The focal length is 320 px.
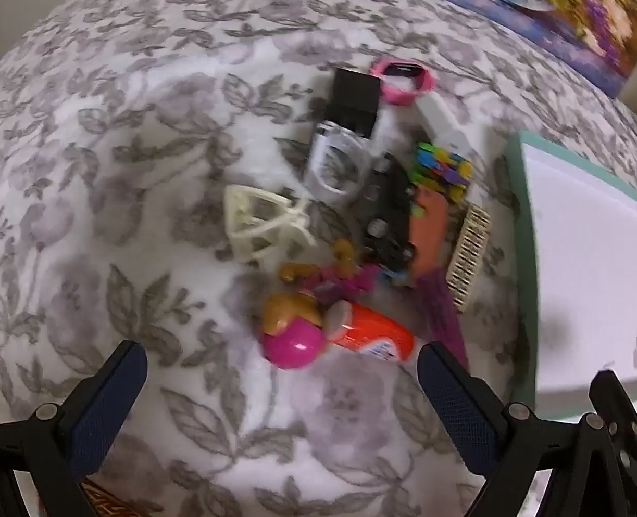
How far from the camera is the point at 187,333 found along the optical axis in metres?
0.183

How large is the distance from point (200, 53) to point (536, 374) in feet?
1.242

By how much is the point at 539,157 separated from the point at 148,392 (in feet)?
1.215

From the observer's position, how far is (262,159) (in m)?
0.223

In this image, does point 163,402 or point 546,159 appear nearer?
point 163,402

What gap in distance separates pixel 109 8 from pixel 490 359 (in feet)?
2.068

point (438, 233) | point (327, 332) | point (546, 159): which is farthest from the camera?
point (546, 159)

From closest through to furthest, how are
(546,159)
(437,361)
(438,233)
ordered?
(437,361) < (438,233) < (546,159)

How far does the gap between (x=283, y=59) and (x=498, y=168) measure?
0.723 feet

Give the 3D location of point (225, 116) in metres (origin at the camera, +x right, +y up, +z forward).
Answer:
(-0.073, 0.116, 0.233)

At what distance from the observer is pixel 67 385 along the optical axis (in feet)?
0.527

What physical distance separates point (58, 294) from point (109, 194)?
0.088m

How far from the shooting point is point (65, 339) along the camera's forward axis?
0.557ft

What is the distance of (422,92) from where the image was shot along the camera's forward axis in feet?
0.800

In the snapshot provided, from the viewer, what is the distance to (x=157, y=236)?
0.199 m

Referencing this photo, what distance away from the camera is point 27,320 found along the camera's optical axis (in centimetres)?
16.8

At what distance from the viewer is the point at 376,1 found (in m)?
0.311

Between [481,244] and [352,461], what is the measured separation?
16.5cm

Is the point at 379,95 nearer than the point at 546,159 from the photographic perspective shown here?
Yes

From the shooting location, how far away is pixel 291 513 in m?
0.153

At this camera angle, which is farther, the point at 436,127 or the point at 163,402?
the point at 436,127

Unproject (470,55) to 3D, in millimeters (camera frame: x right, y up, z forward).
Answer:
(182, 227, 282)

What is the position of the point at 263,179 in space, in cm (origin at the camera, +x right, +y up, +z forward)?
(-3.8, 5.6, 21.8)
